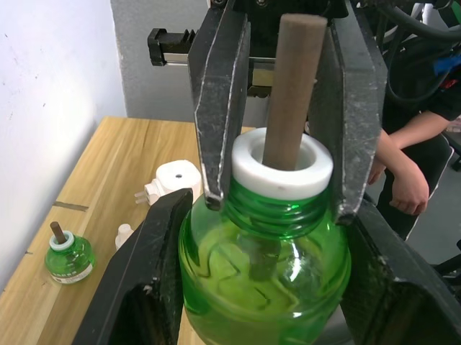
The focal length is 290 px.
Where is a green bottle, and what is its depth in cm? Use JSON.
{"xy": [264, 260], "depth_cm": 6.2}
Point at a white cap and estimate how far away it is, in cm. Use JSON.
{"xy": [305, 182], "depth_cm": 5.6}
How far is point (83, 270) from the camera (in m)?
0.29
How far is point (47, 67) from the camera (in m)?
0.36
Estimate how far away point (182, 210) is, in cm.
7.6
